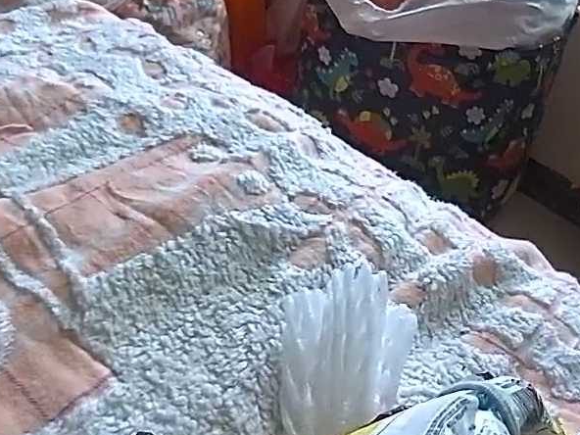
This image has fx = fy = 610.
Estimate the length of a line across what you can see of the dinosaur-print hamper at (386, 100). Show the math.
Real size ≈ 50.1 cm
Edge pixels: (295, 86), (539, 124)
Size in the image = √((539 - 295)² + (124 - 86)²) = 247 px
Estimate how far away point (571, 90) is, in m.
1.279
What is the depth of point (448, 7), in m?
0.916
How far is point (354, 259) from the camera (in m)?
0.261
